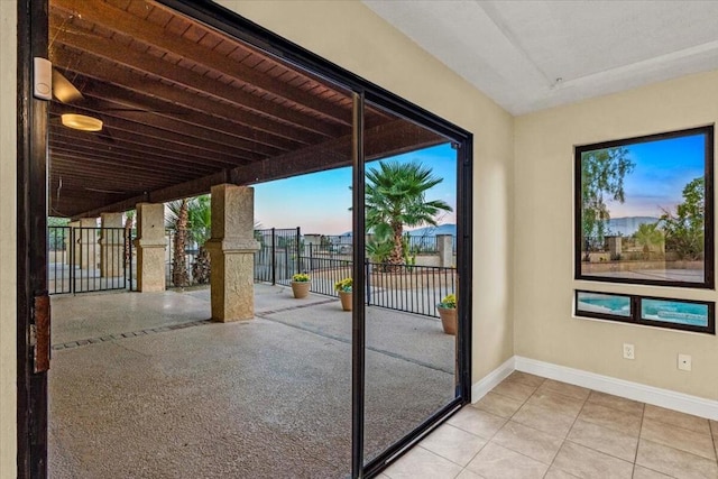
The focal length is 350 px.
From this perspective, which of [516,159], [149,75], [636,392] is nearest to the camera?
[149,75]

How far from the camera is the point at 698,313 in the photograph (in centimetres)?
265

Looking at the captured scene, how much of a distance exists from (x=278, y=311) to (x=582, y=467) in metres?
2.31

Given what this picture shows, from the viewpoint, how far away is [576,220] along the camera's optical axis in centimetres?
319

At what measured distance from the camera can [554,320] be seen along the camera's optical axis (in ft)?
10.8

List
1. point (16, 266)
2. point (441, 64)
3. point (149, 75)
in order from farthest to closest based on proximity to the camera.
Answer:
point (441, 64) > point (149, 75) > point (16, 266)

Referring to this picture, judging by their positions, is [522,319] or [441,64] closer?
[441,64]

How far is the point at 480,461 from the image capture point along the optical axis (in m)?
2.08

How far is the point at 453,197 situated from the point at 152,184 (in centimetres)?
214

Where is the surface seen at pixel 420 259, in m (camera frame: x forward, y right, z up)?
(3.09, 0.54, -0.18)

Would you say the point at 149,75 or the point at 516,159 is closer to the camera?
the point at 149,75

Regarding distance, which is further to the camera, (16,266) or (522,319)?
(522,319)

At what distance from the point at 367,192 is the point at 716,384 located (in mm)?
2940

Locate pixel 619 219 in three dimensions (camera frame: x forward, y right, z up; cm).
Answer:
(306, 230, 18)

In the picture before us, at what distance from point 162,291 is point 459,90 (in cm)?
246

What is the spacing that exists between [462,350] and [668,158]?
227 centimetres

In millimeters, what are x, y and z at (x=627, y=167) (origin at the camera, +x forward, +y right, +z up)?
(3016, 2331, 623)

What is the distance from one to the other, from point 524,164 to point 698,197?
1312 millimetres

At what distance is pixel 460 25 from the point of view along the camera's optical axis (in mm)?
2008

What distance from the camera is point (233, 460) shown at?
6.46 ft

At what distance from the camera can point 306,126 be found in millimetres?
2646

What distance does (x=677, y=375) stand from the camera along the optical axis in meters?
2.71

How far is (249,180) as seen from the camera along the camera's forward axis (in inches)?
96.3
